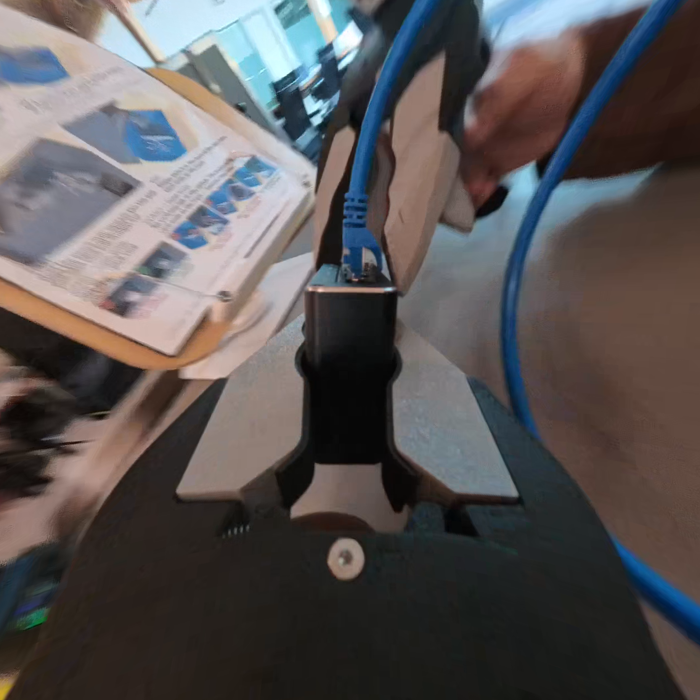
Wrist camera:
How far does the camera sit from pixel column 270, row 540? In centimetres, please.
5.3 cm.
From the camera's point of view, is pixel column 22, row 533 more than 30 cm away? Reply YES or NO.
YES
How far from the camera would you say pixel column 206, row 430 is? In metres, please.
Pixel column 206, row 430 sits about 0.077 m away.
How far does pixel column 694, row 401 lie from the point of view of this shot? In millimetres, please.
Roughly 134 mm.
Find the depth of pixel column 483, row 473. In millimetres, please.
I'd say 67 mm.
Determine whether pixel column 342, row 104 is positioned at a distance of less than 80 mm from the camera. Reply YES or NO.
NO
